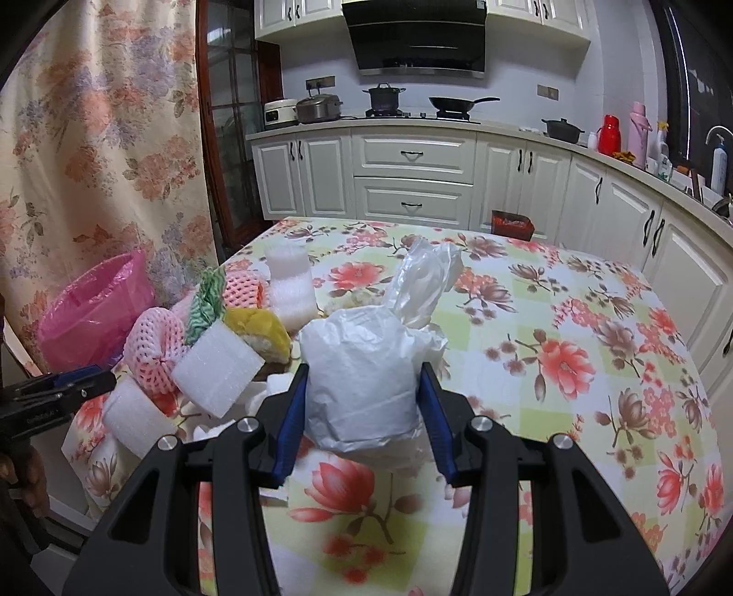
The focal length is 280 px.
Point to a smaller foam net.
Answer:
(243,288)

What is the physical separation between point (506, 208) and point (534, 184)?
236 millimetres

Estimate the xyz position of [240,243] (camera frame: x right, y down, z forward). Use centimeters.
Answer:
(-93.5, -43.8, 195.5)

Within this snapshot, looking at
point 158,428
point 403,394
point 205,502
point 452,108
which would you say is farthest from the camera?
point 452,108

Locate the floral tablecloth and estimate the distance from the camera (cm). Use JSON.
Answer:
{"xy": [572, 366], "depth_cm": 23.5}

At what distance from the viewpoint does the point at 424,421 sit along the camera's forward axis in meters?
0.10

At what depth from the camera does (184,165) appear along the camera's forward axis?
545 mm

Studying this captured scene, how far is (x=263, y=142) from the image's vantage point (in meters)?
1.63

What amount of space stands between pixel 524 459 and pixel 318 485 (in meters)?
0.16

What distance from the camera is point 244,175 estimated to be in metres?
1.95

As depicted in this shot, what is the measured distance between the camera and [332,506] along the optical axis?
6.25 inches

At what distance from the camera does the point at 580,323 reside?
281 millimetres

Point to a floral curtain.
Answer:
(92, 161)

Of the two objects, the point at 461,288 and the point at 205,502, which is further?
the point at 461,288

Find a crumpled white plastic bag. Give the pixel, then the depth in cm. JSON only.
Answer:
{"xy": [361, 381], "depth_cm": 10.3}

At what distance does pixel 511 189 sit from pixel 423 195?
0.53 meters

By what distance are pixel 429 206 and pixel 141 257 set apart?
61.28 inches

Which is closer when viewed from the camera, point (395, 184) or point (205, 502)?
point (205, 502)

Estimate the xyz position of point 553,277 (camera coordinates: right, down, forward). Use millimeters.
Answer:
(291, -38, 365)

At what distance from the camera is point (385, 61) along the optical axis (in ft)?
4.69

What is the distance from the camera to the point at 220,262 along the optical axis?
5.737 ft
